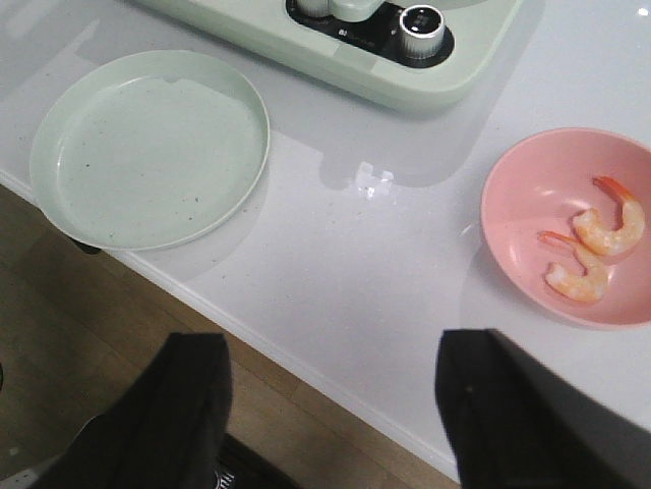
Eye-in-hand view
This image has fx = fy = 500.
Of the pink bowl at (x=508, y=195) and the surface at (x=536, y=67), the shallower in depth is the pink bowl at (x=508, y=195).
